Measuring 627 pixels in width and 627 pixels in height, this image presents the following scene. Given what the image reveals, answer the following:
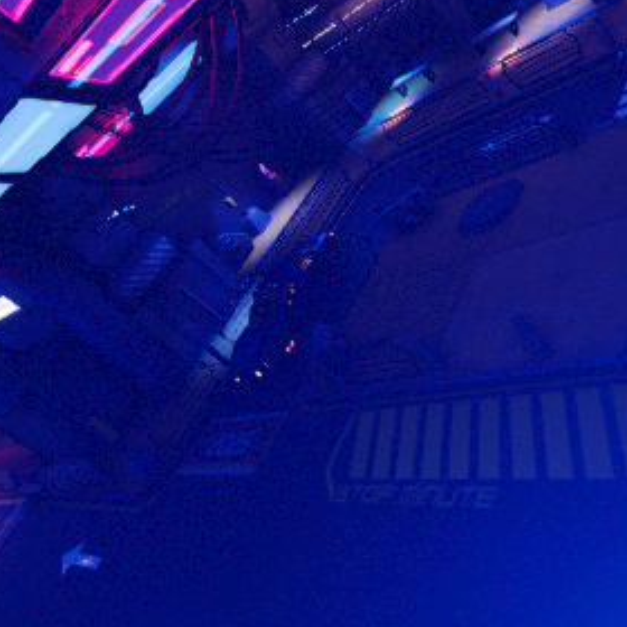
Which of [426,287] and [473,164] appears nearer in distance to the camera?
[426,287]

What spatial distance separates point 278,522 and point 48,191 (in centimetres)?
1458

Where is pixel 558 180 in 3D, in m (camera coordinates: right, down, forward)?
(6.25, -3.38, 17.14)

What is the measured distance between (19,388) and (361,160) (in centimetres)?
1536

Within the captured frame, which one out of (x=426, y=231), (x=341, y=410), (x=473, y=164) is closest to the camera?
(x=341, y=410)

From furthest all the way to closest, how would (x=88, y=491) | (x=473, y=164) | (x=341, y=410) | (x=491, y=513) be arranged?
1. (x=88, y=491)
2. (x=473, y=164)
3. (x=341, y=410)
4. (x=491, y=513)

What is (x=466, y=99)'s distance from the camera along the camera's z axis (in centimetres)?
2434

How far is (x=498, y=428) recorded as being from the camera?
43.2 ft

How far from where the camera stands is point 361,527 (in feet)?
46.8

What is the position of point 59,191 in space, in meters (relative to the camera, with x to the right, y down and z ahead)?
(-8.32, -4.25, 25.44)

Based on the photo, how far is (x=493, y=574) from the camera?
11125 mm

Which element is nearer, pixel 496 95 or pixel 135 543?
pixel 135 543

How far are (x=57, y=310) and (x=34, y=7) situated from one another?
52.5 ft

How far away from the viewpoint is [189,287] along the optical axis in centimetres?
2763

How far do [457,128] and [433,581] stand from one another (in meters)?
17.5

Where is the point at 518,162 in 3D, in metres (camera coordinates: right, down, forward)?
(5.90, -4.32, 19.43)

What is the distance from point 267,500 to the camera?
57.4 ft

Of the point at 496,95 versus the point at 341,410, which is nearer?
the point at 341,410

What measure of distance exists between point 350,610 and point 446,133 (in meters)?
17.7

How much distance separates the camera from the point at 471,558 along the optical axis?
11660 millimetres

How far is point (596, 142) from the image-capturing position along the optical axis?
670 inches

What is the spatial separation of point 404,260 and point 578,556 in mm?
11492

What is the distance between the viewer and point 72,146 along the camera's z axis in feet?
94.1
